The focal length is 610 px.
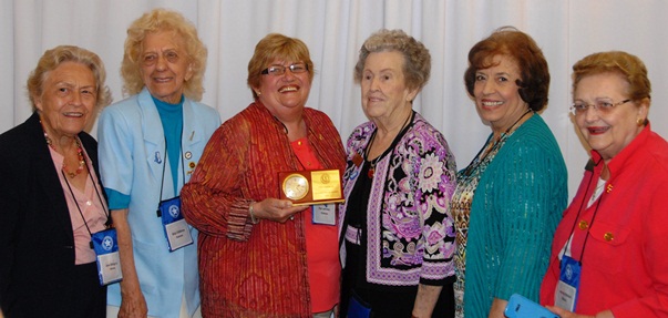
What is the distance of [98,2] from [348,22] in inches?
68.7

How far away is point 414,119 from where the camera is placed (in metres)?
2.93

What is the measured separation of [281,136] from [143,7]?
1.84 m

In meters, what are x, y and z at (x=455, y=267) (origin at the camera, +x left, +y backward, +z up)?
(-0.56, -2.77, -0.49)

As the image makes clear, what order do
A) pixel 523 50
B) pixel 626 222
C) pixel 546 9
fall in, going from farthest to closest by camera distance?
pixel 546 9 > pixel 523 50 > pixel 626 222

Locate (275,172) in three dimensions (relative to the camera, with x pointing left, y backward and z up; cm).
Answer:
(28, -293, -6)

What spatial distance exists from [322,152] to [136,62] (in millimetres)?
1076

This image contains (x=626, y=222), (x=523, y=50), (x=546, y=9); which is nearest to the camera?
(x=626, y=222)

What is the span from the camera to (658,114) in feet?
11.9

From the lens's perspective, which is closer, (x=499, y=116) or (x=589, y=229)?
(x=589, y=229)

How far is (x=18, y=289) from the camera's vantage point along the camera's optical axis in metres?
2.66

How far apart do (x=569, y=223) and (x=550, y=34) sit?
66.1 inches

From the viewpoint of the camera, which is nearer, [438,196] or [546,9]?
[438,196]

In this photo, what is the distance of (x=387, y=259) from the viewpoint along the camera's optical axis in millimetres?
2771

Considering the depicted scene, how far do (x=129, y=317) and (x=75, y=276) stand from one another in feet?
1.11

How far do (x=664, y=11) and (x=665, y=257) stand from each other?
83.8 inches

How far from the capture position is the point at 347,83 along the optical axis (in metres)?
4.02

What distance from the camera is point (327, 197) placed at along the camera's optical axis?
2756mm

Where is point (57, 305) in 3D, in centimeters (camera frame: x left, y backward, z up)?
(124, -273, -66)

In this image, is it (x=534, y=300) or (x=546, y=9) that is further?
(x=546, y=9)

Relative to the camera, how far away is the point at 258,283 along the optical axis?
2861 mm

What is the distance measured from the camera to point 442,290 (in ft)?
9.18

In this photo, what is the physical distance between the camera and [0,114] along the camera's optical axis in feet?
13.8
